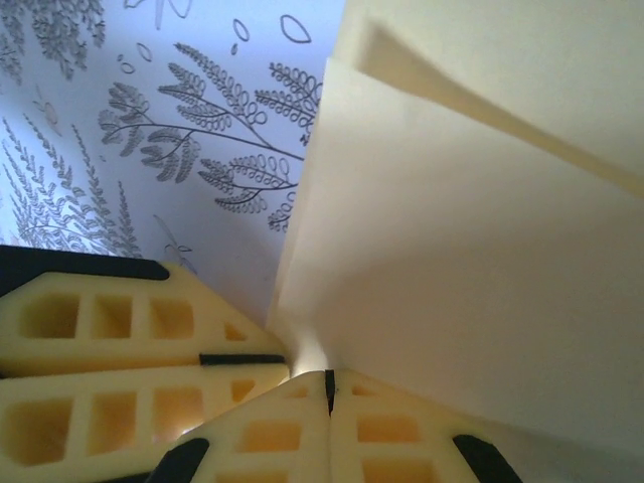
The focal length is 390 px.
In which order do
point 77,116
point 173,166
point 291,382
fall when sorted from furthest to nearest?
point 77,116 > point 173,166 > point 291,382

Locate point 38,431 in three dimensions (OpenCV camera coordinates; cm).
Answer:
(-5.3, 3.5, 7.2)

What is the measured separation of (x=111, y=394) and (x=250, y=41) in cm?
7.2

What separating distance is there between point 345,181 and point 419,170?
0.015m

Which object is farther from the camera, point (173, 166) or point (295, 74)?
point (173, 166)

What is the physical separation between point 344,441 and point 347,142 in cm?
4.9

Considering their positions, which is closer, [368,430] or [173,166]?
[368,430]

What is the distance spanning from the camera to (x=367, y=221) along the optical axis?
7.1 cm

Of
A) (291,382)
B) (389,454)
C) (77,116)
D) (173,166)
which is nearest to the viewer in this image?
(389,454)

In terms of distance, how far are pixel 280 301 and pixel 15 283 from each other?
55mm

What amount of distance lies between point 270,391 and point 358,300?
26mm

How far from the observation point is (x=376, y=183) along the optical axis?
0.066 meters

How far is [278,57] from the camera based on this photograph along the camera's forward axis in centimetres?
7.0

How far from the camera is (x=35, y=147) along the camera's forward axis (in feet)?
0.533

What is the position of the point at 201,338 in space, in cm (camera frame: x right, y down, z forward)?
(-2.8, 2.2, 9.0)

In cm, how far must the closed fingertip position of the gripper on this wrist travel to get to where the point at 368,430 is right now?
2.4

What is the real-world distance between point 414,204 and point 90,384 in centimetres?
6.8

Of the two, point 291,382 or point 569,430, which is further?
point 291,382

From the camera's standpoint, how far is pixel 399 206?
65 millimetres

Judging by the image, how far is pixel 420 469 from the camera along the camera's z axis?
0.058 metres

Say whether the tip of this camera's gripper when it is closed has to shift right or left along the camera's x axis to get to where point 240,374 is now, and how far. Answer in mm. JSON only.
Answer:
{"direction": "left", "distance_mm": 20}

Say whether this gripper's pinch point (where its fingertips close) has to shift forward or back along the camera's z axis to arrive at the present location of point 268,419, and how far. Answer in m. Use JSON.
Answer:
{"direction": "back", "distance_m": 0.024}

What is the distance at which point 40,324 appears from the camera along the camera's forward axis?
0.267 feet

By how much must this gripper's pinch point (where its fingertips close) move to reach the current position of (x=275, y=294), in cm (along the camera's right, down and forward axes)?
(-1.3, -2.2, 0.4)

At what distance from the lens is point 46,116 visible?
0.143 meters

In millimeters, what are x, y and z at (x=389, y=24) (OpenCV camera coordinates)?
(9, -31, 56)

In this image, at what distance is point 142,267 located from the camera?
9.5 centimetres
